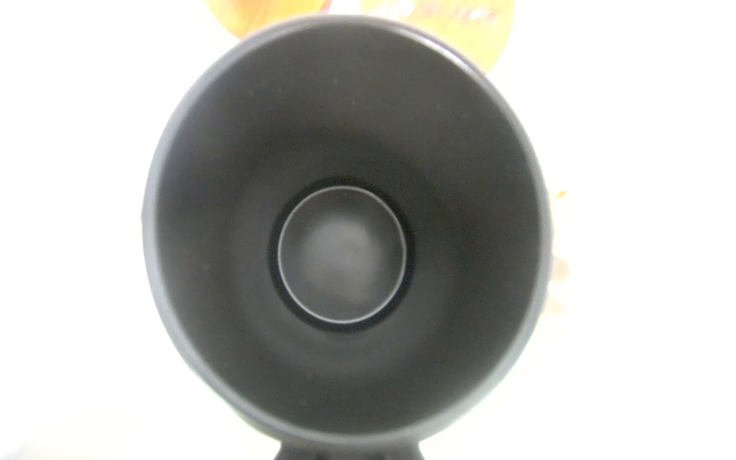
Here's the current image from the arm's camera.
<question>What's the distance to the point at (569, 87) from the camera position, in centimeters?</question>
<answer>Somewhere near 18.1cm.</answer>
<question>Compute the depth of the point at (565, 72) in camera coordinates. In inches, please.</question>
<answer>Looks like 7.1in.</answer>
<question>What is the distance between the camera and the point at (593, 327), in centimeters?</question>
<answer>It's about 20.1cm away.</answer>
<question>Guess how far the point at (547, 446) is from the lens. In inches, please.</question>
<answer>Depth: 8.3in.</answer>
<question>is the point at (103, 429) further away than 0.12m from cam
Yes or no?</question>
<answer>Yes.</answer>
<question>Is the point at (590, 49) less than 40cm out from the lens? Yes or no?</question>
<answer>Yes.</answer>
